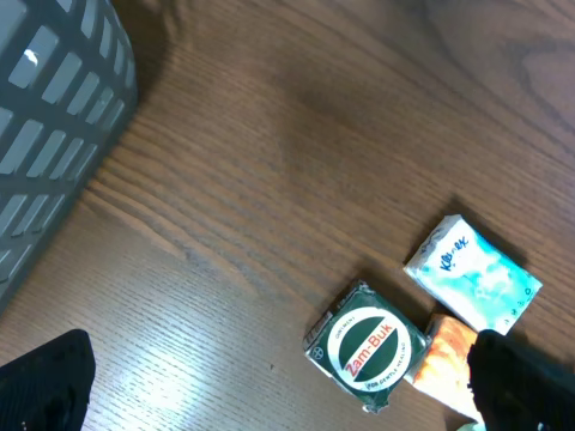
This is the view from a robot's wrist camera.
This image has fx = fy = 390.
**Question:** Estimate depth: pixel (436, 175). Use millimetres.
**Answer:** 293mm

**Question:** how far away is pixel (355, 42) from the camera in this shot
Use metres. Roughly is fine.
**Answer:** 0.29m

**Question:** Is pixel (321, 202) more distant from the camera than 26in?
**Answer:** No

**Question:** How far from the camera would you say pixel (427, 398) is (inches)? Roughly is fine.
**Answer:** 11in

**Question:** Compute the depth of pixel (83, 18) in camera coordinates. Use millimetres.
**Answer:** 163mm

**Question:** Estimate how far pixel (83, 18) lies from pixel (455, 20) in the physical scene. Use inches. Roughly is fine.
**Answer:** 10in

